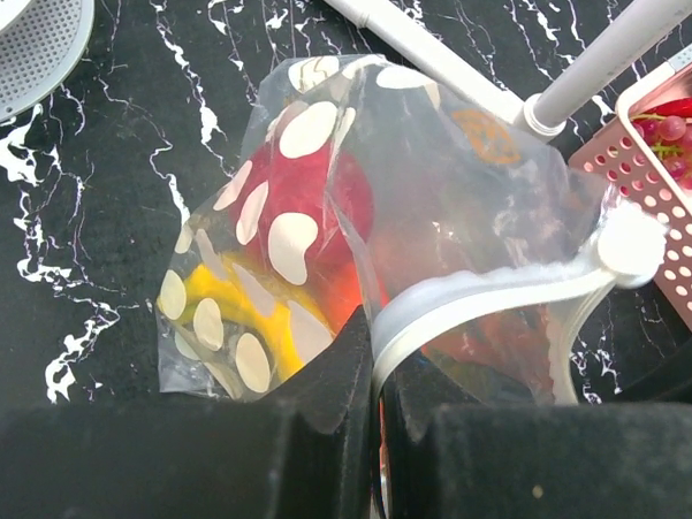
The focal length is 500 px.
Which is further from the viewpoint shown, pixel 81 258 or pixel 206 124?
pixel 206 124

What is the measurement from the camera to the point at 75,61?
356 millimetres

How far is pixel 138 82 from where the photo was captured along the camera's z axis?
0.364 metres

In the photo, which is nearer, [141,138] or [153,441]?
[153,441]

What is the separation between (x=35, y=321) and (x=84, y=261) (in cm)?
4.6

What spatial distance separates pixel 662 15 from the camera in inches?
9.19

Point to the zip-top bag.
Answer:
(447, 199)

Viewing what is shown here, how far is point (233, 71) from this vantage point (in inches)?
14.78

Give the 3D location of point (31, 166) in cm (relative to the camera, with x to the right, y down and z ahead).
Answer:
(-20.6, -6.2, 34.2)

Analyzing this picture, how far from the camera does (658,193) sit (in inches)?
12.67

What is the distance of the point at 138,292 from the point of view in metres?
0.334

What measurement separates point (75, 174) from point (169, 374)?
0.488ft

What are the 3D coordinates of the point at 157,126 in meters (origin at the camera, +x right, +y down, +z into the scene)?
(-0.132, -0.094, 0.359)

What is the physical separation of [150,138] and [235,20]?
0.376 feet

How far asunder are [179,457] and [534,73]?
451 mm

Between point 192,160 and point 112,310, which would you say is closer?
point 112,310

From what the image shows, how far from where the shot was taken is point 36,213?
0.336 meters

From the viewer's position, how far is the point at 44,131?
348mm
